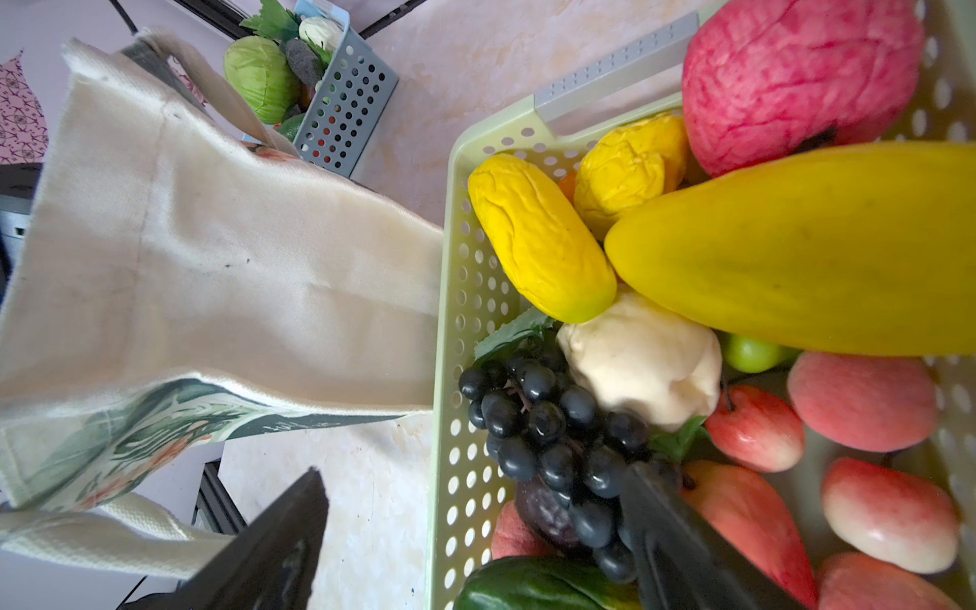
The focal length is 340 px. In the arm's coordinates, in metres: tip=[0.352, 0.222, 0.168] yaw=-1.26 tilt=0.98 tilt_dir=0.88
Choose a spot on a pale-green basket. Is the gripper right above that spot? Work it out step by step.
Pale-green basket: pixel (449, 265)
Going straight down, the gripper lands at: (568, 456)
Gap right in the image ≈ -0.070 m
Gap up in the image ≈ 0.099 m
Image right, in the arm's axes = (cos(yaw), sin(yaw)) = (cos(-1.26), sin(-1.26)) = (0.306, -0.952)
Image up, in the arm's axes = (-sin(yaw), cos(yaw)) = (0.952, 0.306)
Move = gap right × image right + gap up × image up = -0.070 × (0.306, -0.952) + 0.099 × (0.952, 0.306) = (0.073, 0.097) m
Target = tip + move = (0.352, 0.222) + (0.073, 0.097) = (0.425, 0.319) m
Distance to move = √(0.073² + 0.097²) = 0.121 m
Lined up (within 0.02 m)? 0.121 ≥ 0.02, so no
